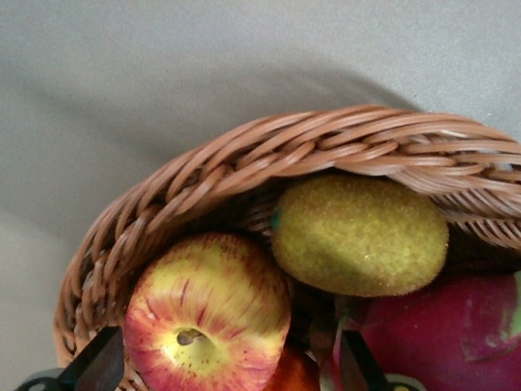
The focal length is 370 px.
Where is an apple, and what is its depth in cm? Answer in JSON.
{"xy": [207, 324], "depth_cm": 13.6}
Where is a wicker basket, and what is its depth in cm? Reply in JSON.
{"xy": [492, 184], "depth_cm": 11.6}
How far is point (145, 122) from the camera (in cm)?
17.7
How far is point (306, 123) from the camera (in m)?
0.11
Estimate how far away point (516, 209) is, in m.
0.13
